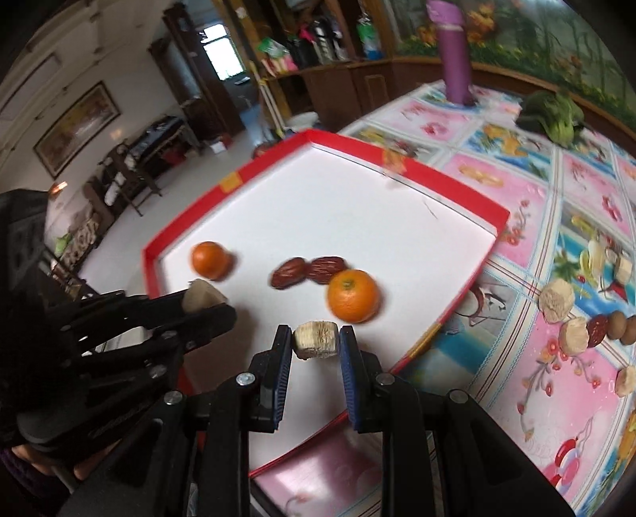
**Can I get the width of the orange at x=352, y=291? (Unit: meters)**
0.031m

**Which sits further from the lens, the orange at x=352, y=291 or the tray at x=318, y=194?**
The tray

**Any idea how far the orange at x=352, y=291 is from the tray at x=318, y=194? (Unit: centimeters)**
13.2cm

